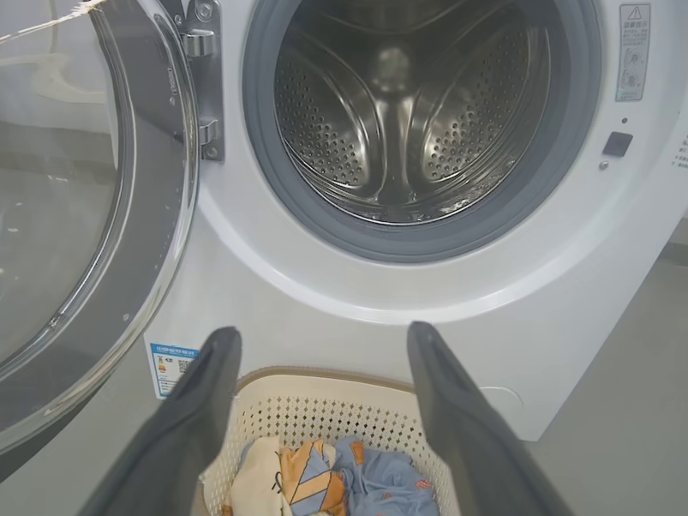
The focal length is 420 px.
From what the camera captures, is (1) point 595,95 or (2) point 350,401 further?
(2) point 350,401

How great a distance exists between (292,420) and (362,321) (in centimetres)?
17.2

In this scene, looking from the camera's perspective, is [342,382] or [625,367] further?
[625,367]

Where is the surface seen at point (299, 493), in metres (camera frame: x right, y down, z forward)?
(-0.049, 0.257, 0.456)

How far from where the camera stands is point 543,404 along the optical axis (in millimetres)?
571

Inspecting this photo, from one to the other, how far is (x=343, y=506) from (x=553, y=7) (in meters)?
0.528

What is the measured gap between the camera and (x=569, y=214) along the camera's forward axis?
0.439 metres

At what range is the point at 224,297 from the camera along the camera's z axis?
19.12 inches

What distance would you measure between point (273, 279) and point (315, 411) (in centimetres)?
19.6

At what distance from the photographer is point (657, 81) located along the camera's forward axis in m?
0.365

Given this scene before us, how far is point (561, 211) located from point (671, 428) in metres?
0.536

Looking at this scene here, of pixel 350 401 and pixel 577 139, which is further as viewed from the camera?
pixel 350 401

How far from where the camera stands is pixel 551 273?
46.3cm

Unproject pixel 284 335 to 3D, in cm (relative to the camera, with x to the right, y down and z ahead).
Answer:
(-7.4, 9.6, 51.7)

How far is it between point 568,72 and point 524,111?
51mm

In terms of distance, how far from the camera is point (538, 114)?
404 mm

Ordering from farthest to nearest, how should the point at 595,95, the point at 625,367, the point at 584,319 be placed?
1. the point at 625,367
2. the point at 584,319
3. the point at 595,95

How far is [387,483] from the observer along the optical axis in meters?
0.496

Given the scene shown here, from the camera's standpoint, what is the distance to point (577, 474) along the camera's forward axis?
603mm

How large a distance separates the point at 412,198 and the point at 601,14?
0.750ft

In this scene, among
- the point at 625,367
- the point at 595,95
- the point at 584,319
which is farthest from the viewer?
the point at 625,367

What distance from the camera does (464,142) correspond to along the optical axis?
1.443 ft

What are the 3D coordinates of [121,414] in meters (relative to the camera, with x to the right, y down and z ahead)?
(-0.312, 0.220, 0.579)
